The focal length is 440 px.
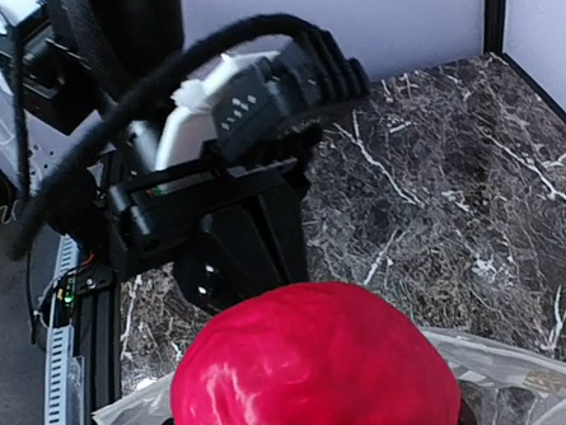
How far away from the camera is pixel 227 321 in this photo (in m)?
0.089

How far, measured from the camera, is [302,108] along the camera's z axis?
118mm

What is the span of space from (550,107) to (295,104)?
2.135 feet

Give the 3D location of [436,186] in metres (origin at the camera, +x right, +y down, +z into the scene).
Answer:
(0.202, -0.035, 0.550)

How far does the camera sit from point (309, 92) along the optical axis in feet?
0.380

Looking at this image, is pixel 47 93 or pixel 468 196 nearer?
pixel 47 93

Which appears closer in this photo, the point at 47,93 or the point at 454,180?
the point at 47,93

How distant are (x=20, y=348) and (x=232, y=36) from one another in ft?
2.084

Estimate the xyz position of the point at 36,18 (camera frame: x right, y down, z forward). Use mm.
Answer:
(-164, -127, 238)

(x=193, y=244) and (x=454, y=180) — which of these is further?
(x=454, y=180)

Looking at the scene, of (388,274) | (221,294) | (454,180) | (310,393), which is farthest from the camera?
(454,180)

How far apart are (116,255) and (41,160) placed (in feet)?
1.214

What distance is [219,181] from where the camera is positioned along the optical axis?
0.182 m

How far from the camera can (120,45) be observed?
0.175 meters

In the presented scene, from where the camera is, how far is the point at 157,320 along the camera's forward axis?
532mm

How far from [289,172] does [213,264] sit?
0.063m

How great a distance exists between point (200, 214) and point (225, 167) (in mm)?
27

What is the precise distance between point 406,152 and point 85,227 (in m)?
0.472

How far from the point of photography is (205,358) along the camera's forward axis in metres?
0.081

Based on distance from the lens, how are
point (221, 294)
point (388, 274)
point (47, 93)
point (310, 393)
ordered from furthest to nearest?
1. point (388, 274)
2. point (47, 93)
3. point (221, 294)
4. point (310, 393)

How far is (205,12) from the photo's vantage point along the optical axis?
2.059ft

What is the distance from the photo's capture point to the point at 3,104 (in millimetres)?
409

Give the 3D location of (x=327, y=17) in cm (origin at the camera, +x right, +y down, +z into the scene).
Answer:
(7.0, -32.3, 66.9)
